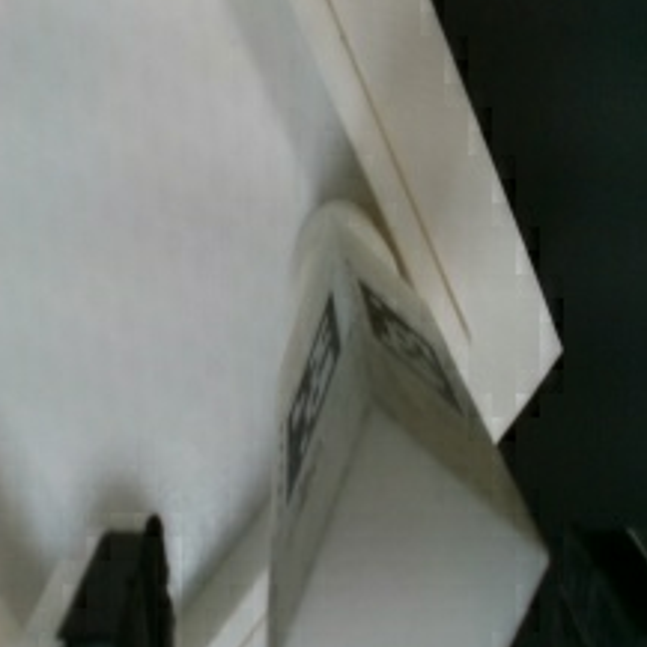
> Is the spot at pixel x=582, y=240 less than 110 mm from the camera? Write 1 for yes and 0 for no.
0
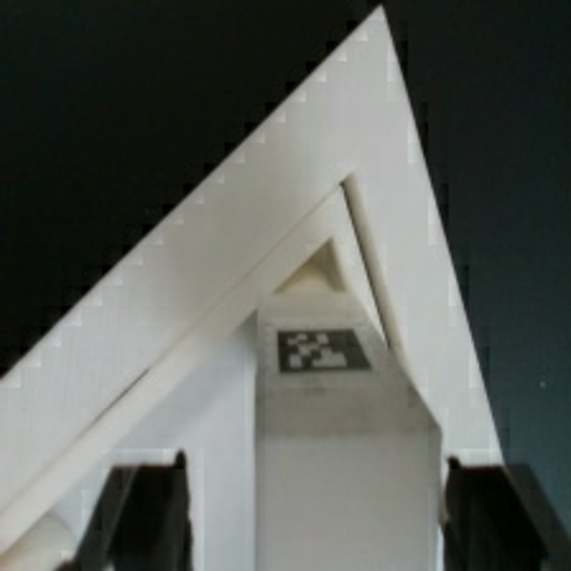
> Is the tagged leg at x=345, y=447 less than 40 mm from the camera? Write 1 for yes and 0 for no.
0
